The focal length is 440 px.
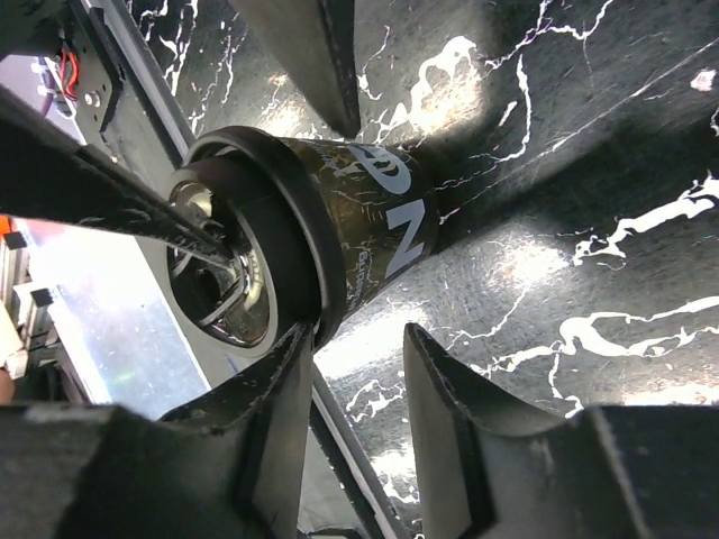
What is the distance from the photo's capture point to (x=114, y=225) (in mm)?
101

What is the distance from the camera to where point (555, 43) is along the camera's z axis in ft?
0.538

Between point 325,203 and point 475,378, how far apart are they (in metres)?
0.073

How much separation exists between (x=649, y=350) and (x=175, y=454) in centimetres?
18.5

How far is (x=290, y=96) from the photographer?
257 mm

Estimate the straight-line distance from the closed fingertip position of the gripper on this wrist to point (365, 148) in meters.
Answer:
0.079

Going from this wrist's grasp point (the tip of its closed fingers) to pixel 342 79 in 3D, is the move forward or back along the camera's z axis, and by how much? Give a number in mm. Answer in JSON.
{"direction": "back", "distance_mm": 22}

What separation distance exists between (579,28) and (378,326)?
176 millimetres

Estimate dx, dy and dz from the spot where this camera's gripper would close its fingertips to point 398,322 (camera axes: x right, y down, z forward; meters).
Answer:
(0.021, 0.009, 0.104)

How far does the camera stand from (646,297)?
16.9 cm

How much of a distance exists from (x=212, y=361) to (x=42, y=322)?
563 mm

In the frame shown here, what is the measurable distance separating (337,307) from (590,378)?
0.124 meters

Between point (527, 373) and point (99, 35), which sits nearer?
point (527, 373)

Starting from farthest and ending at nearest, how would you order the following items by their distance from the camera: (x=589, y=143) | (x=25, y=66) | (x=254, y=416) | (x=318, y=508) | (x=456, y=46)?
(x=25, y=66) → (x=318, y=508) → (x=456, y=46) → (x=589, y=143) → (x=254, y=416)

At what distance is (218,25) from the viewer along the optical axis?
0.914 ft

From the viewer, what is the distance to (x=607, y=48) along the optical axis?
0.507ft

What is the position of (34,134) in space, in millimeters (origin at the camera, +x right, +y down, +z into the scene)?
(-54, -23, 72)

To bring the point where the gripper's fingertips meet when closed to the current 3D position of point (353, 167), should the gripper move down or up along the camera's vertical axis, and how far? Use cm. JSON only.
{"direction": "up", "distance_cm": 5.8}

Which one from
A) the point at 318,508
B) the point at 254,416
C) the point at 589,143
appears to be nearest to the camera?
the point at 254,416

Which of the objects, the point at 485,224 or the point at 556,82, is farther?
the point at 485,224

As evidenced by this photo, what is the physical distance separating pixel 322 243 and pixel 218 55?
0.722 feet

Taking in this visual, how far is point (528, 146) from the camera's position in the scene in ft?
0.594

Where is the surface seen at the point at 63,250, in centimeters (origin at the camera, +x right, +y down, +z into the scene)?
(-41.7, -3.2, 60.5)

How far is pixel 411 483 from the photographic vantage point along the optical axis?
0.286m

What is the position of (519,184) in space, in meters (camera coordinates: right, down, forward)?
(0.067, -0.038, 0.188)

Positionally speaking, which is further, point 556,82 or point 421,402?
point 556,82

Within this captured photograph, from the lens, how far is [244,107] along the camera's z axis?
28.6 centimetres
